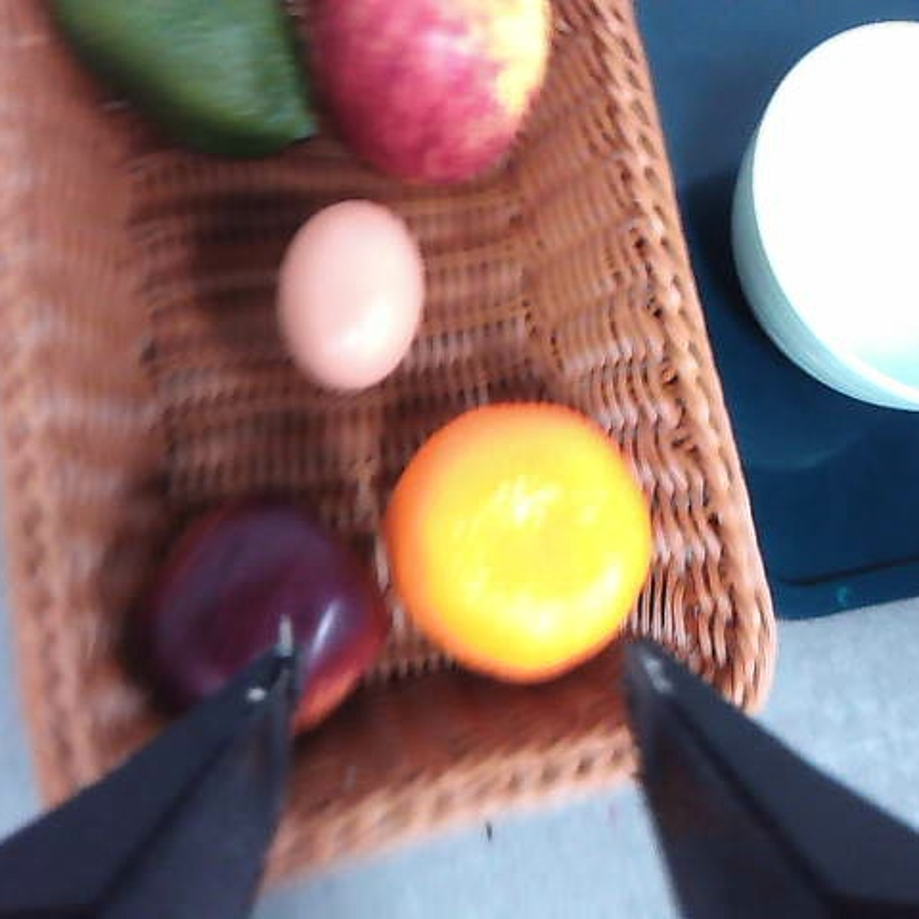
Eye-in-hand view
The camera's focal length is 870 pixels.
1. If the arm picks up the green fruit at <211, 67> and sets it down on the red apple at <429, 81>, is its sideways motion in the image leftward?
No
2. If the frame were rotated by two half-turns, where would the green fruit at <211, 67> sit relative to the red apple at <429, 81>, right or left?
Left
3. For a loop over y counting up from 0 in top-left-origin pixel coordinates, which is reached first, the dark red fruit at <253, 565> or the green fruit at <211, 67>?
The green fruit
